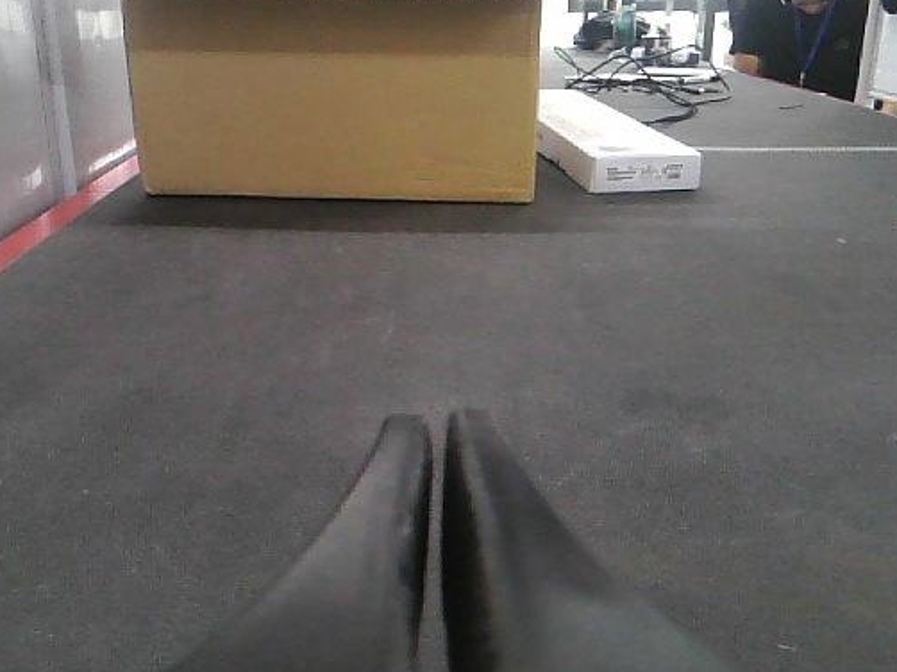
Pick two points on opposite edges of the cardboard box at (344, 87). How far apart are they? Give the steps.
Physical size ≈ 43.6 cm
Edge pixels: (131, 83), (536, 91)
Size in pixels = sqrt((536 - 131)^2 + (91 - 83)^2) = 405 px
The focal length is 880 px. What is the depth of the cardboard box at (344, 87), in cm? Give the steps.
Depth = focal length * physical size / size in pixels = 880 * 43.6 / 405 = 94.7 cm
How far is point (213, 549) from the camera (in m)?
0.40
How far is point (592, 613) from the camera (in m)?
0.07
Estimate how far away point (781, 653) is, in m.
0.35
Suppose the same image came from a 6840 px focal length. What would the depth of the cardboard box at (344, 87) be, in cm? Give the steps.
Depth = focal length * physical size / size in pixels = 6840 * 43.6 / 405 = 736.4 cm
